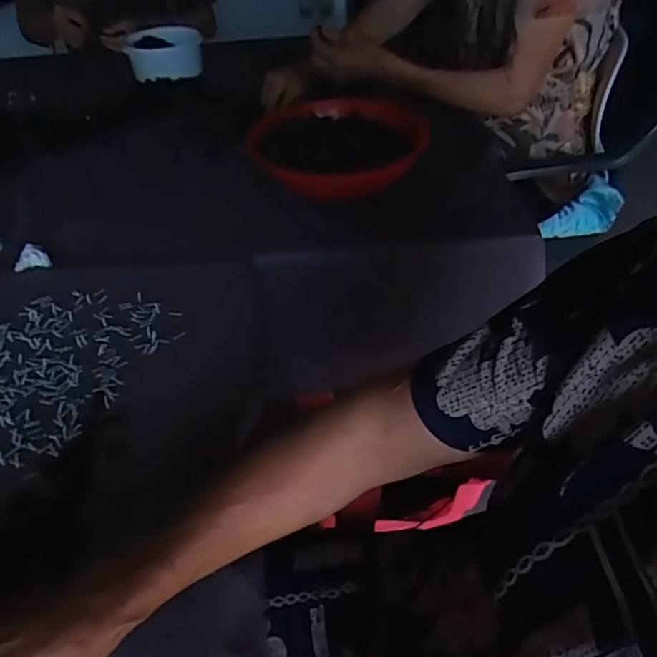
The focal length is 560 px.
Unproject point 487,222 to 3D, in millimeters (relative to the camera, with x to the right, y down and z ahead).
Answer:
(275, -184, 971)

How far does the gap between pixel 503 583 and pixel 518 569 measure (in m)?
0.02

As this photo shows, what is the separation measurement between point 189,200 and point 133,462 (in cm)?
50.7

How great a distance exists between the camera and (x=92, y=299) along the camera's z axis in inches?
25.20

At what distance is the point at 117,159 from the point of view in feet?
2.80

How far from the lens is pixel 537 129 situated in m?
0.89

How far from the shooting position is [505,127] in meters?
0.91

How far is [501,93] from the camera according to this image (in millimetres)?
849

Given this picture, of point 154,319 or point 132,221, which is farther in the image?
point 132,221

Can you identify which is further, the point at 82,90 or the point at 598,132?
the point at 82,90

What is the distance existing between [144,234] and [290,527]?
684mm

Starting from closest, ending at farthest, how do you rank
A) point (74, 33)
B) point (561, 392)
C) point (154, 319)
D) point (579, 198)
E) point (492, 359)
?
point (561, 392), point (492, 359), point (154, 319), point (579, 198), point (74, 33)

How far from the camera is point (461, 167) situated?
90.7 cm

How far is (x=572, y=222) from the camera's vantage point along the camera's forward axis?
0.99m

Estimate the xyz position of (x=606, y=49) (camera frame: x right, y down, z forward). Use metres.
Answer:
(0.422, -0.424, 0.852)

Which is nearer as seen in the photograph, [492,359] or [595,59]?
[492,359]

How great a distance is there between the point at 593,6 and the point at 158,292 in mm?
701

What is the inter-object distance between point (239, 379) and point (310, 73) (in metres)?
0.54

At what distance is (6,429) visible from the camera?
509 millimetres

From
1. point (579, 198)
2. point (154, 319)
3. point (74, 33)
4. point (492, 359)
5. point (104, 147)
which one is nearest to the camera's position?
point (492, 359)

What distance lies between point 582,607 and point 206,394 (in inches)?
15.34

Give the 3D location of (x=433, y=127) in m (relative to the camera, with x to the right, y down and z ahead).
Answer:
(0.159, -0.305, 0.849)

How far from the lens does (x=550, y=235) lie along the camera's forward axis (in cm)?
99.6
